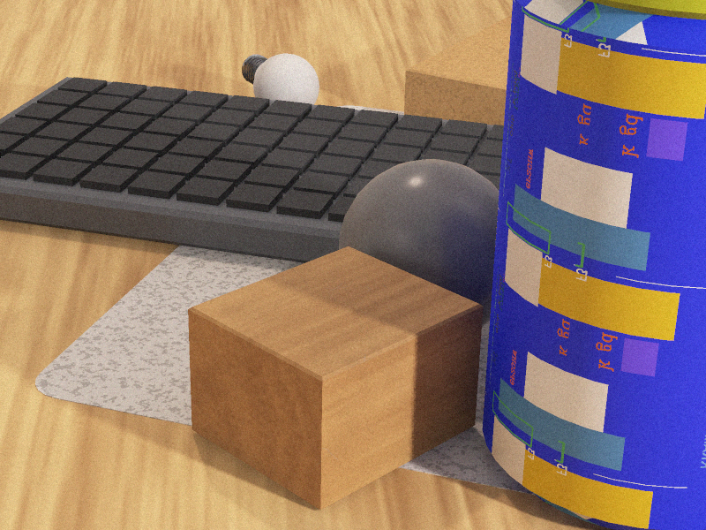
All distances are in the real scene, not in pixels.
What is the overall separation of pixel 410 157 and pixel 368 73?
163mm

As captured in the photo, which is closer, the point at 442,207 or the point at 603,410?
the point at 603,410

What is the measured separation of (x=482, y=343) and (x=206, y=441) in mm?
100

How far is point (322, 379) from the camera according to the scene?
1.103 feet

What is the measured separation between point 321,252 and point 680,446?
18.3 centimetres

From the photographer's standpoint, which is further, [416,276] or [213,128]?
[213,128]

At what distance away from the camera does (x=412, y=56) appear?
2.356 ft

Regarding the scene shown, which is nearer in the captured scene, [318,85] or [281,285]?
[281,285]

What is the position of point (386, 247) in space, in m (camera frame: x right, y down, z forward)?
(0.010, -0.005, 0.405)

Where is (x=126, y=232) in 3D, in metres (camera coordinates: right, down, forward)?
(-0.082, -0.012, 0.500)

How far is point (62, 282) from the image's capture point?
0.469 meters

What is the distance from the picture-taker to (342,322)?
1.188 feet

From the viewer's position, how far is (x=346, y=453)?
1.154ft

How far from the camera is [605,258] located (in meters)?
0.314

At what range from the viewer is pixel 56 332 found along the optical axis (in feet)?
1.433

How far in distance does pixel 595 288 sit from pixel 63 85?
35.2 centimetres

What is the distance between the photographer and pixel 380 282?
1.262ft

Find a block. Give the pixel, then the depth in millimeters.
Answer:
(334, 372), 339 millimeters
